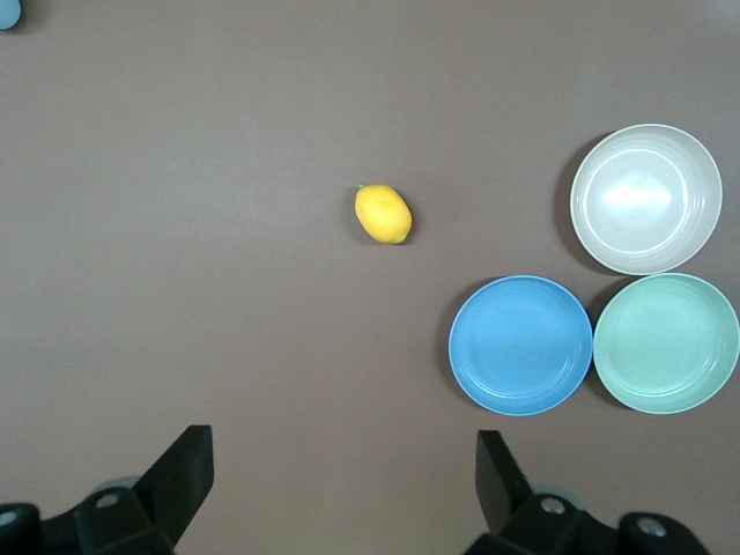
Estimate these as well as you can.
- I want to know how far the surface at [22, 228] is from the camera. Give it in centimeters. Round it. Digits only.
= 65
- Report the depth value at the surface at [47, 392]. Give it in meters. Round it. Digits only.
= 0.67
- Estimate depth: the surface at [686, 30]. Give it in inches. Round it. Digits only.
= 23
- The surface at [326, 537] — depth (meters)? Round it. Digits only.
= 0.68
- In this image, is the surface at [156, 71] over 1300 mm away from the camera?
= Nope
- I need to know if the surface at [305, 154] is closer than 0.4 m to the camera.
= Nope
